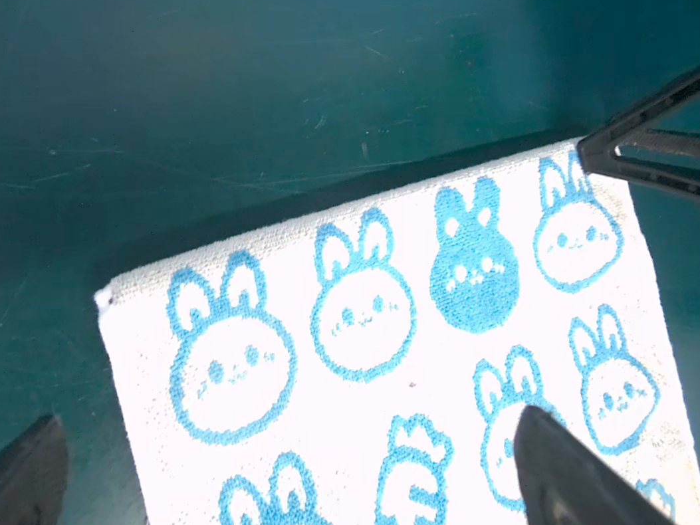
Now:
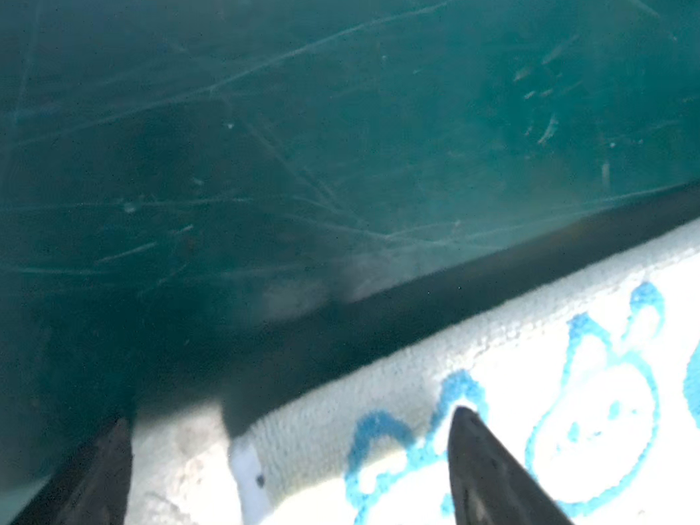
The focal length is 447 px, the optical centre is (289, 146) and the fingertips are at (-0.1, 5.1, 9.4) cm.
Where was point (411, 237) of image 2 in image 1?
[230, 180]
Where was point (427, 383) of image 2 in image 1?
[219, 255]
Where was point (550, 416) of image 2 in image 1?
[325, 300]
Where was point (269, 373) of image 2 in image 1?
[135, 257]
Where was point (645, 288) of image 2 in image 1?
[372, 211]
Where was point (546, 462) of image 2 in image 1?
[329, 336]
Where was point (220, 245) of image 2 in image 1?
[107, 177]
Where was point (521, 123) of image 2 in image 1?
[301, 117]
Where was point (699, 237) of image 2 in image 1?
[414, 183]
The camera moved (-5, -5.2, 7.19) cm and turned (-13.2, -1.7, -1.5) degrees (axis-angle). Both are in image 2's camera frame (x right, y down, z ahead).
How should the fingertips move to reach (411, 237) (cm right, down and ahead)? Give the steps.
Same point in image 1: (230, 180)
Lens distortion: small
Corrected for the turn = (230, 180) rotated by (13.2, 1.7, 1.5) degrees = (243, 75)
Shift in x = 243 − 411 = -168 px
Pixels from centre = 243 − 289 = -46 px
Depth = (focal length × move right − pixels from centre × move ahead) ÷ shift = (447 × (-5) − (-46) × 7.19) ÷ (-168) = (-2235 − (-330.74)) ÷ (-168) = -1904.26 ÷ (-168) = 11.3 cm
Right of the camera = (x − centre x) × depth ÷ focal length = (411 − 289) × 11.3 ÷ 447 = 3.1 cm
Down from the camera = (y − centre y) × depth ÷ focal length = (237 − 146) × 11.3 ÷ 447 = 2.3 cm
Offset = (right, down, depth) − fingertips = (3.1, 2.3, 11.3) − (-0.1, 5.1, 9.4) = (3.2, -2.8, 1.9) cm
Is that point where the fingertips would close? no
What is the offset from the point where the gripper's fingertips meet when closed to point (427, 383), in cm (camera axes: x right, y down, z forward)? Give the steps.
Same point in image 1: (219, 255)
Lens distortion: small
Corrected for the turn = (219, 255) rotated by (13.2, 1.7, 1.5) degrees = (233, 148)
Shift in y = 148 − 383 = -235 px
Pixels from centre = 148 − 146 = 2 px
Depth = (focal length × move down − pixels from centre × move ahead) ÷ shift = (447 × (-5.2) − 2 × 7.19) ÷ (-235) = (-2324.4 − 14.38) ÷ (-235) = -2338.78 ÷ (-235) = 10.0 cm
Right of the camera ≈ 3.1 cm
Down from the camera ≈ 4.9 cm
Offset = (right, down, depth) − fingertips = (3.1, 4.9, 10.0) − (-0.1, 5.1, 9.4) = (3.2, -0.2, 0.6) cm
Is that point where the fingertips would close? maybe
